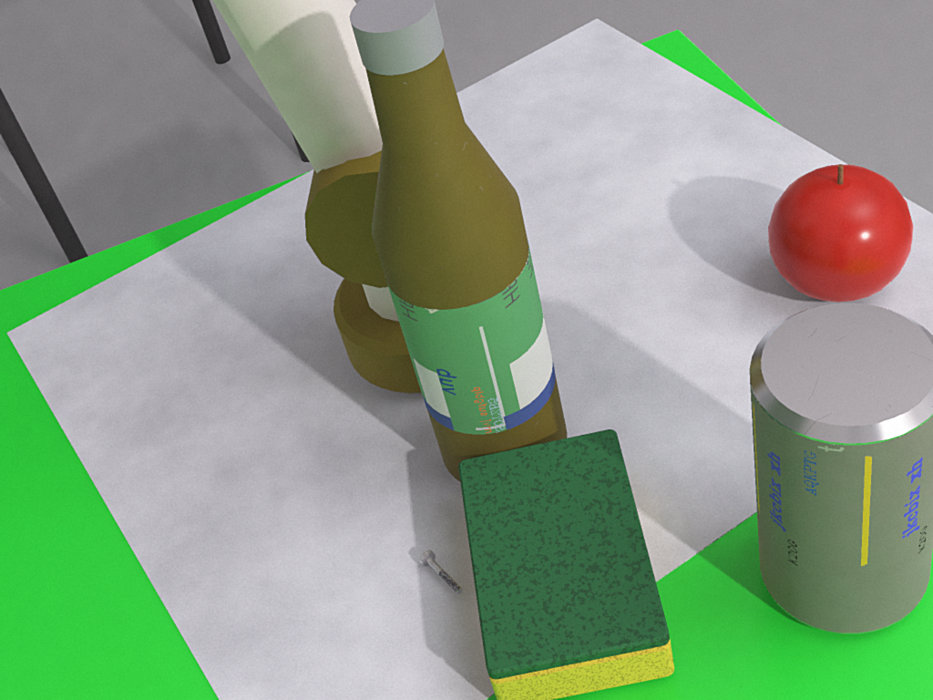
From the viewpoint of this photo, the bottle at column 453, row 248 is 48.9 centimeters away.
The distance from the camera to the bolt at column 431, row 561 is 56.1 centimeters.
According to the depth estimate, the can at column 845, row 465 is 43.1 centimeters from the camera.
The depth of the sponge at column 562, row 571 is 51.6 centimeters.
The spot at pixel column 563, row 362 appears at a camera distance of 63.7 centimeters.
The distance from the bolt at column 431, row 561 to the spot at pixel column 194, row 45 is 193.2 centimeters.
